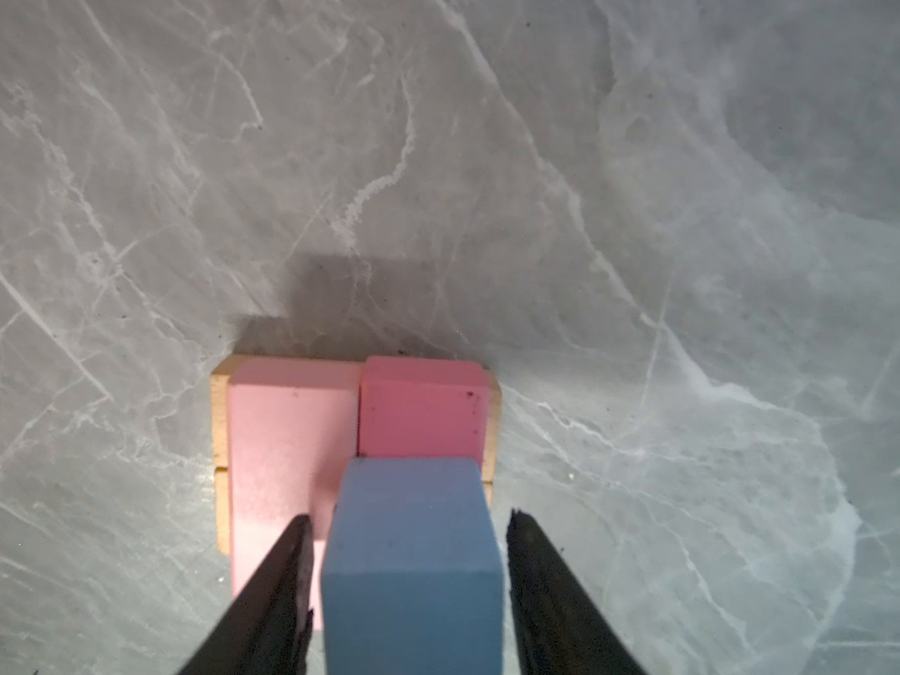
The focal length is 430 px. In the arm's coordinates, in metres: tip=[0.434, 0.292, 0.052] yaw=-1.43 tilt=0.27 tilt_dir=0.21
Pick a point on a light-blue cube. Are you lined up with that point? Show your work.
Light-blue cube: pixel (410, 558)
Spot straight below the gripper: (407, 538)
Gap right in the picture ~ 0.001 m
Gap up in the picture ~ 0.015 m, ignoring height (the point only appears below the landing spot because of the viewpoint)
Picture right, in the arm's axes = (cos(yaw), sin(yaw)) = (cos(-1.43), sin(-1.43)) = (0.140, -0.990)
Picture up, in the arm's axes = (-sin(yaw), cos(yaw)) = (0.990, 0.140)
Move = gap right * picture right + gap up * picture up = 0.001 * (0.140, -0.990) + 0.015 * (0.990, 0.140) = (0.015, 0.001) m
New position = tip + move = (0.434, 0.292) + (0.015, 0.001) = (0.449, 0.293) m
Distance to move = sqrt(0.015**2 + 0.001**2) = 0.015 m
Lined up (within 0.02 m)? 0.015 < 0.02, so yes
